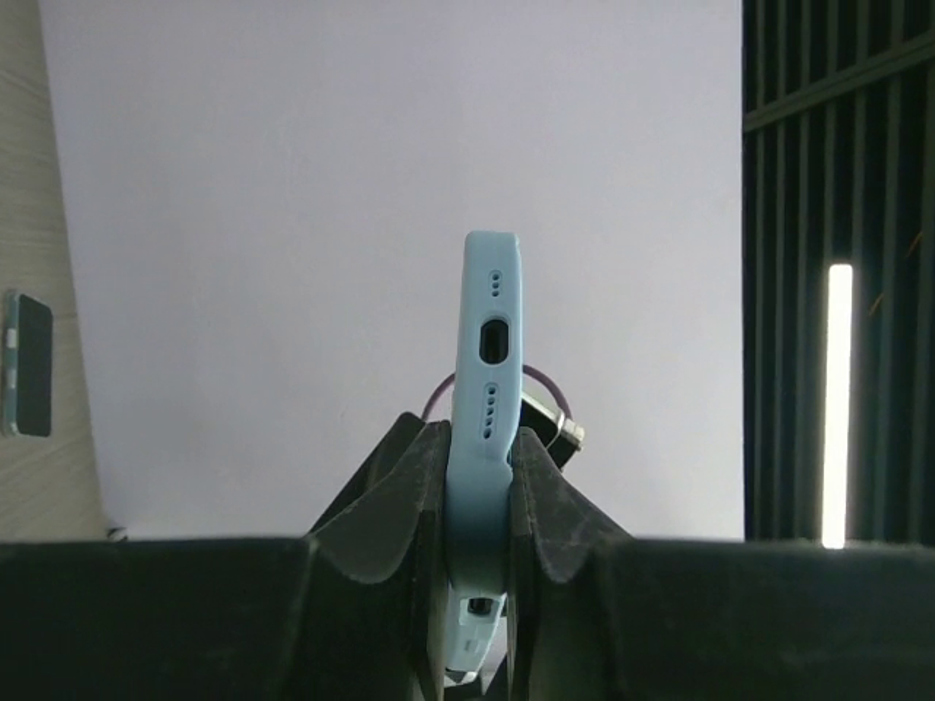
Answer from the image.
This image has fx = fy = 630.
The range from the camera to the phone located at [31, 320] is 0.657 metres.
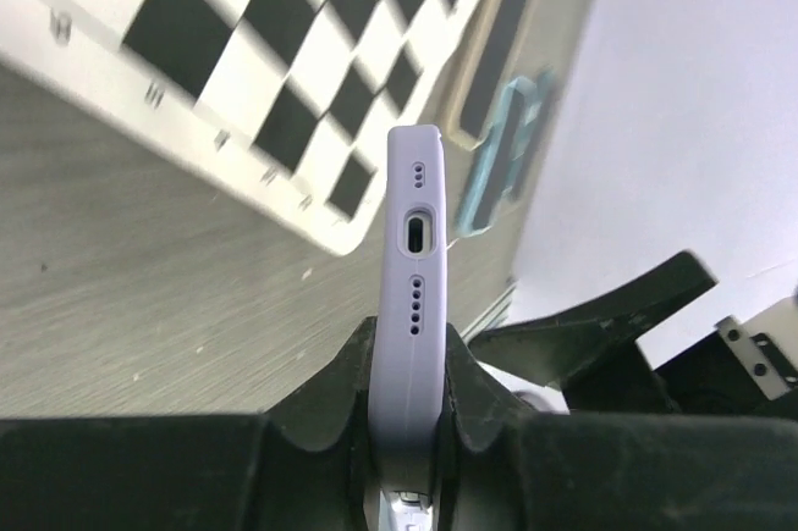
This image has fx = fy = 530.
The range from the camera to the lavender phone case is 0.093 metres.
